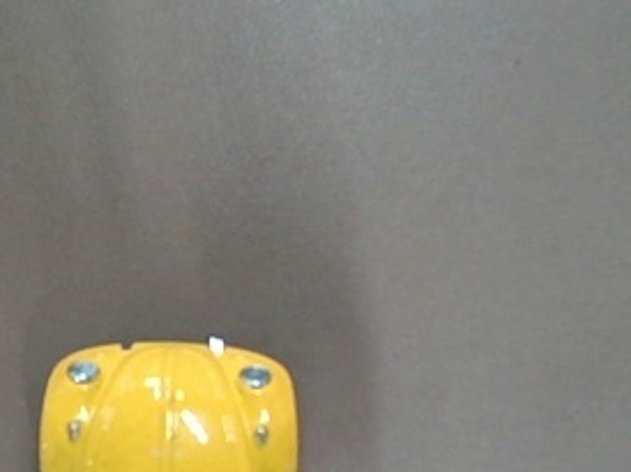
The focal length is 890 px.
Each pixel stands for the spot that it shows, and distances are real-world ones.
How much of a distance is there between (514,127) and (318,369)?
0.199 ft

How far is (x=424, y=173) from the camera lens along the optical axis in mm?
182

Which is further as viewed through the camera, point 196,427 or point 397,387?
point 397,387

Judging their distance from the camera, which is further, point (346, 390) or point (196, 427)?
point (346, 390)

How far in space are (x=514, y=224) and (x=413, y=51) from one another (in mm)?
39

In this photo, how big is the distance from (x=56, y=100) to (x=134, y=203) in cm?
2.5

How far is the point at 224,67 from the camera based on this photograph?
0.578 feet

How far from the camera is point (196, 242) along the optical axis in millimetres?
176

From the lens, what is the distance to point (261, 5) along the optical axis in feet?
0.58

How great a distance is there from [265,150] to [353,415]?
5.6 centimetres

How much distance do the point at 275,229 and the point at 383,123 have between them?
0.096 feet

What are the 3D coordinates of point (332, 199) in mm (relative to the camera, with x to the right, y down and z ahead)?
(3, -7, 179)

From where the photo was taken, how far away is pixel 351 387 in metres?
0.18

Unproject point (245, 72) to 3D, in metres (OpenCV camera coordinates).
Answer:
(-0.014, -0.032, 0.177)

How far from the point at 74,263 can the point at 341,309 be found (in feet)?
0.18

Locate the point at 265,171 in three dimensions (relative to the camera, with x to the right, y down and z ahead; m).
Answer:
(-0.010, -0.012, 0.178)

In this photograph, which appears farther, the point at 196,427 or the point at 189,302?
the point at 189,302

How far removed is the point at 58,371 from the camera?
16.2 centimetres

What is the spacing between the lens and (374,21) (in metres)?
0.18

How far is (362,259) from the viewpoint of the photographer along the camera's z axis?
180mm

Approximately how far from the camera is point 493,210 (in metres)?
0.18
